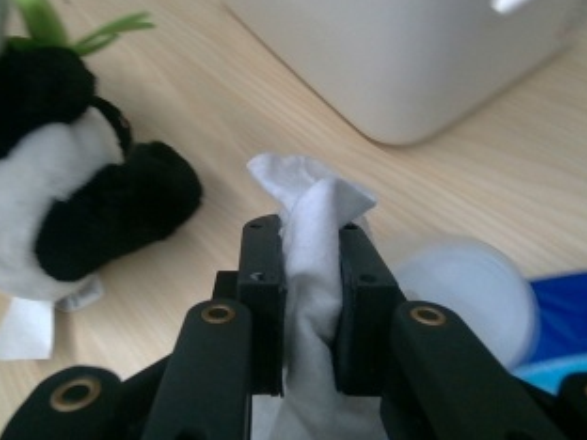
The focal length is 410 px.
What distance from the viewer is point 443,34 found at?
18.2 cm

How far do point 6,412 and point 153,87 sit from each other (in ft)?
0.815

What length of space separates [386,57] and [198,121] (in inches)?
6.21

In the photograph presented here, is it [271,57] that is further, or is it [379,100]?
[271,57]

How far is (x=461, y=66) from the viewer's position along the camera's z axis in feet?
0.688

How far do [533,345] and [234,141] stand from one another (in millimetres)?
209

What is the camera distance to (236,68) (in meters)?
0.319

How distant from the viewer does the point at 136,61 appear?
34.2 centimetres

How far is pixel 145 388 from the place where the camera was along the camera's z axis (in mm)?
60

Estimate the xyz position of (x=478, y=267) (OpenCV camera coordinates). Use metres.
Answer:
(0.079, 0.021, 0.183)

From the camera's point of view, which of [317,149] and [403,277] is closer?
[403,277]

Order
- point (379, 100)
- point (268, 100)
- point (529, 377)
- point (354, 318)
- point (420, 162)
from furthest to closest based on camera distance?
1. point (268, 100)
2. point (420, 162)
3. point (379, 100)
4. point (529, 377)
5. point (354, 318)

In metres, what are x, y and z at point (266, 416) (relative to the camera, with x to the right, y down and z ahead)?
(-0.006, 0.041, 0.084)

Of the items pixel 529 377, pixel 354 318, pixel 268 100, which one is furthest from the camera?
pixel 268 100

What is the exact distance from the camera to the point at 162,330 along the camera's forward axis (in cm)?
23.3

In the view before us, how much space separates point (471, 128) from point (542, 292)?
12.1 centimetres

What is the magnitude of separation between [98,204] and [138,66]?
19.7 centimetres

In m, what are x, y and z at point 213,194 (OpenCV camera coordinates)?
(-0.054, -0.017, 0.270)

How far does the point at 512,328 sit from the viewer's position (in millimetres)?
175

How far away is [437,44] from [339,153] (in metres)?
0.097

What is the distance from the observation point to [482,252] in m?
0.183

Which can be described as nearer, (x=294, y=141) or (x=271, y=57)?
(x=294, y=141)

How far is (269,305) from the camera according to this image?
7.5 centimetres
